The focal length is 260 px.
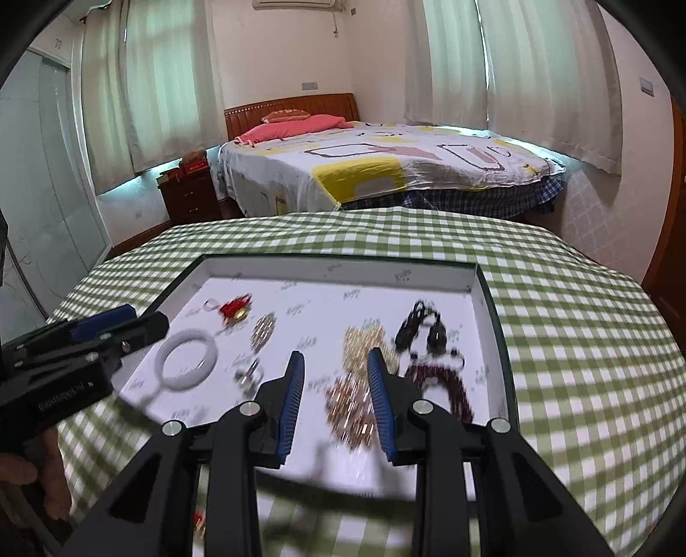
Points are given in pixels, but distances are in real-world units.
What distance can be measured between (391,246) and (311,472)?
274mm

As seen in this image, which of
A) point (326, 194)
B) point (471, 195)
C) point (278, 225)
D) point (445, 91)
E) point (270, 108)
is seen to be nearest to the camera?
point (278, 225)

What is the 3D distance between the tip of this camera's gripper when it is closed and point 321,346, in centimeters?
9.3

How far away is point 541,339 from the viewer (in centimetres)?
19.2

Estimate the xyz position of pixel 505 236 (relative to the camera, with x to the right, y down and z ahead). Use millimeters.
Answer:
(304, -103, 388)

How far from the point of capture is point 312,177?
1.612 feet

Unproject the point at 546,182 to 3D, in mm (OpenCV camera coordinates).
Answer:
(1031, -546, 878)

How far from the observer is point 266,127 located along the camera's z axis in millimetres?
1784

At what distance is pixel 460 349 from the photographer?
199 millimetres

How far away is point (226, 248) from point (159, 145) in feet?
7.21

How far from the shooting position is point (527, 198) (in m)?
0.87

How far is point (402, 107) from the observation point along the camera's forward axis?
181.4cm

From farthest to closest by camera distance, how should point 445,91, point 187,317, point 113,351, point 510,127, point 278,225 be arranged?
point 445,91, point 510,127, point 278,225, point 187,317, point 113,351

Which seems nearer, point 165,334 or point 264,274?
point 165,334

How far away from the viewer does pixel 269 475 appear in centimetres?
13.7

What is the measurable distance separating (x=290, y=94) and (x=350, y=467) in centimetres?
286.9

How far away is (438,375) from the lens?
173 mm

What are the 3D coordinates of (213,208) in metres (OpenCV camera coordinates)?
(-1.019, -0.729, 1.971)

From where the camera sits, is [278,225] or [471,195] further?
[471,195]

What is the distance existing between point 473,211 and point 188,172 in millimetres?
2026

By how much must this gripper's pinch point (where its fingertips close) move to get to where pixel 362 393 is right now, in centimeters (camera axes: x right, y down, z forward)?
(1.9, 3.5, 5.2)

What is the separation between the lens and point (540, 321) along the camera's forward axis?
0.21m

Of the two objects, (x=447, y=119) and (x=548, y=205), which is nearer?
(x=548, y=205)

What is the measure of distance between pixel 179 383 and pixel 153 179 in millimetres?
2508

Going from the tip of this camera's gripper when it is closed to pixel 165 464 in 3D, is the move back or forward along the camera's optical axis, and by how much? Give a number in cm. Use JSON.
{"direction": "back", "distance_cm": 8.0}

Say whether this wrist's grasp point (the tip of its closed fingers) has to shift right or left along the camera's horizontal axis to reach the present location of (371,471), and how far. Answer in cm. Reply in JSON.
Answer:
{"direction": "right", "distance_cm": 2.2}

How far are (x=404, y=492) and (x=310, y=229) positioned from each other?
0.39 meters
